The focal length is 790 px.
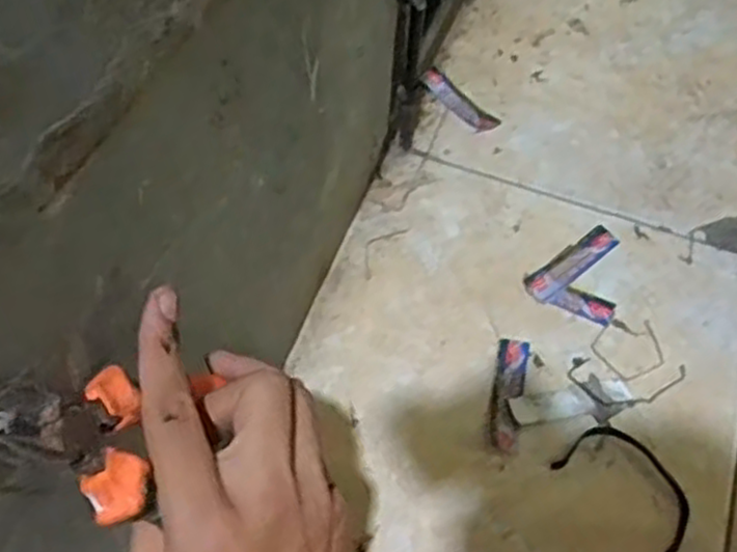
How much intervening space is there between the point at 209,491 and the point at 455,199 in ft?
1.535

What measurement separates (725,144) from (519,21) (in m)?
0.251

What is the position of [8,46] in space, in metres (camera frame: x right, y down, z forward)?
(-0.096, -0.062, 0.211)

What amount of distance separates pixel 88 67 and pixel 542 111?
0.597 metres

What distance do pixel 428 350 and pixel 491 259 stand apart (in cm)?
10.8

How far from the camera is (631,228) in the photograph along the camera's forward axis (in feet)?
2.291

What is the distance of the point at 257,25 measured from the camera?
1.176 ft

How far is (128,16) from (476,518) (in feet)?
1.384

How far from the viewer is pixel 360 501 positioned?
0.556m

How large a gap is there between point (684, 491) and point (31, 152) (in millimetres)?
504

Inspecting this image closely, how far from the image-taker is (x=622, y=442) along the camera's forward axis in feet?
1.911

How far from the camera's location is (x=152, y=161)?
0.306 m

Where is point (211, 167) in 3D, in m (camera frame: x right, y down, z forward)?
(-0.073, -0.050, 0.363)

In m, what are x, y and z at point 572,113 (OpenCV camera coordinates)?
(0.203, -0.162, 0.783)

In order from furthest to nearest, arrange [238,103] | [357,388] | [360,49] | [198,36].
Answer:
[357,388], [360,49], [238,103], [198,36]

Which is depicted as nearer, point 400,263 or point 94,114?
point 94,114

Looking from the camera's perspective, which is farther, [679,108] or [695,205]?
[679,108]

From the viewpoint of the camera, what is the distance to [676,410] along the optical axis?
1.980 ft

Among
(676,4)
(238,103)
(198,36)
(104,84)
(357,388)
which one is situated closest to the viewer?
(104,84)

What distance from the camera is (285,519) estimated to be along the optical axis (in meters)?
0.303

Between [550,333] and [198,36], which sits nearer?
[198,36]

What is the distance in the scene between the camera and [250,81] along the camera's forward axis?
374 millimetres

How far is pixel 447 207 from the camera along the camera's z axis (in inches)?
27.94
